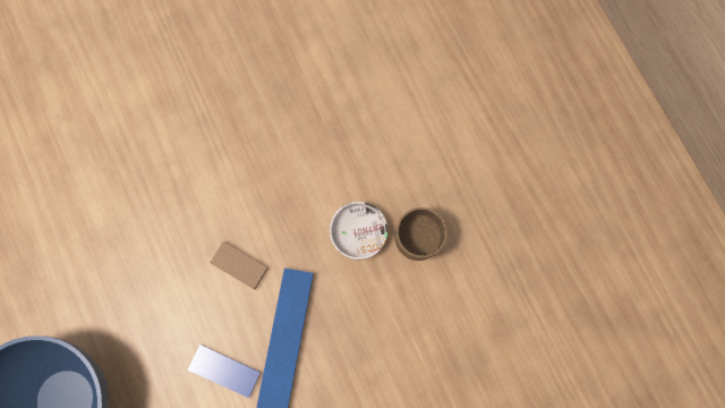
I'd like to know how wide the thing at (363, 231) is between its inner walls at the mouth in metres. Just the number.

0.061

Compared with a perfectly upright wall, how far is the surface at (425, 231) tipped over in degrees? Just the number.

90

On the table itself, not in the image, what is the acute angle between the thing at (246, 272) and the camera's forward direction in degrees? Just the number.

61

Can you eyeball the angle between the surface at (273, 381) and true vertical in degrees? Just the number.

90

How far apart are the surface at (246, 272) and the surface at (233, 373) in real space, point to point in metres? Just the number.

0.110

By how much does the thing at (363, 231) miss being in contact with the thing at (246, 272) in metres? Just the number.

0.077

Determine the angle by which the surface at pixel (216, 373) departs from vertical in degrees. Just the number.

90

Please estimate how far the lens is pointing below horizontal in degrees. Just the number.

79

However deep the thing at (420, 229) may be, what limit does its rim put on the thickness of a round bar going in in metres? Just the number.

0.050

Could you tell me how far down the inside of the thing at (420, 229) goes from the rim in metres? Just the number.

0.033

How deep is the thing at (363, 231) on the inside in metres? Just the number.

0.014

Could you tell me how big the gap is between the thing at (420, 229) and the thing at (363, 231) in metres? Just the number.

0.009

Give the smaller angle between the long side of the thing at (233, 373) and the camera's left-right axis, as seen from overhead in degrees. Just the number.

24

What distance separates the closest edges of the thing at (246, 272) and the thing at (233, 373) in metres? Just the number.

0.078

